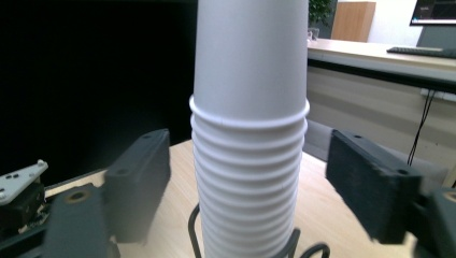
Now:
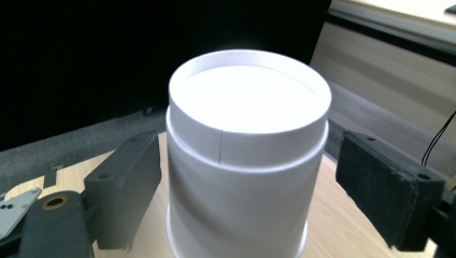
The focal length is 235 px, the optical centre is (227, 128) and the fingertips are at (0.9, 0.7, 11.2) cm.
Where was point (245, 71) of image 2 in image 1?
out of view
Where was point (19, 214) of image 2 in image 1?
[25, 181]
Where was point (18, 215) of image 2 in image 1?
[24, 182]
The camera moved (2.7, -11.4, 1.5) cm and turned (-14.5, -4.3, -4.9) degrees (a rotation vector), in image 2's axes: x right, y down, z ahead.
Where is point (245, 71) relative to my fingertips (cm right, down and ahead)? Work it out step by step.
Same point in image 1: out of view, so can't triangulate
Depth by eye ≈ 12.0 cm
Right of the camera = (x − centre x) × depth ÷ focal length = (245 − 227) × 12.0 ÷ 235 = 0.9 cm
Down from the camera = (y − centre y) × depth ÷ focal length = (71 − 128) × 12.0 ÷ 235 = -2.9 cm
Offset = (right, down, depth) − fingertips = (0.9, -2.9, 12.0) − (0.9, 0.7, 11.2) = (0.0, -3.6, 0.8) cm
Would closing now pinch that exact spot? no
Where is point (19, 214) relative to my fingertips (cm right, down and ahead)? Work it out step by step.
Same point in image 1: (25, 181)
Lens distortion: small
With the camera's turn undone = (25, 181) rotated by (14.5, 4.3, 4.9) degrees = (55, 104)
Shift in y = 104 − 214 = -110 px
Pixels from centre = 104 − 128 = -24 px
Depth = (focal length × move down − pixels from centre × move ahead) ÷ shift = (235 × (-11.4) − (-24) × 1.5) ÷ (-110) = (-2679 − (-36)) ÷ (-110) = -2643 ÷ (-110) = 24.0 cm
Right of the camera ≈ -21.4 cm
Down from the camera ≈ 8.9 cm
Offset = (right, down, depth) − fingertips = (-21.4, 8.9, 24.0) − (0.9, 0.7, 11.2) = (-22.3, 8.2, 12.8) cm
Would closing now pinch that exact spot? no
